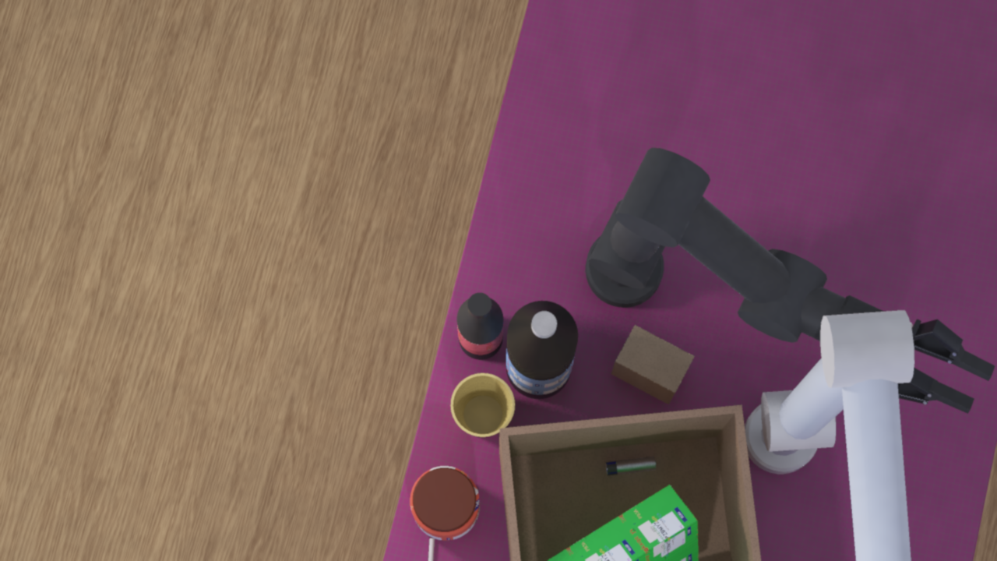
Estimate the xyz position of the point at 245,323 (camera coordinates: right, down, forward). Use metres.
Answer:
(-0.439, 0.075, 3.538)

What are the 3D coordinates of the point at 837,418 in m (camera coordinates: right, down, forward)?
(0.455, 0.185, 2.731)

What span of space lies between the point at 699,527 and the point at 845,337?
705 millimetres

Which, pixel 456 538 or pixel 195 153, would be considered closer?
pixel 456 538

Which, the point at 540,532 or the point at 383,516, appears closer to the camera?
the point at 540,532

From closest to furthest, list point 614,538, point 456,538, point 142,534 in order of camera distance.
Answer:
1. point 614,538
2. point 456,538
3. point 142,534

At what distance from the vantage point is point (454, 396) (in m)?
2.642

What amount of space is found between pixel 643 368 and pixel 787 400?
0.242 meters

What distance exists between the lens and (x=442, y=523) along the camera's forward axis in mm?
2600

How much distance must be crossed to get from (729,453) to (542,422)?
270 mm

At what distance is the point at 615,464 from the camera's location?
269.6 cm

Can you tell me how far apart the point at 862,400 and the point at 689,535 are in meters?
0.510

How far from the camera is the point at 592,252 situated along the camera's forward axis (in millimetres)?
2742

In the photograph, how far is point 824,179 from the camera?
280.0cm

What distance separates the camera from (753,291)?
2.434 meters

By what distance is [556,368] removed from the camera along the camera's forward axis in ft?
8.238

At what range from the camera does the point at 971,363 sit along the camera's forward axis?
2.427 meters
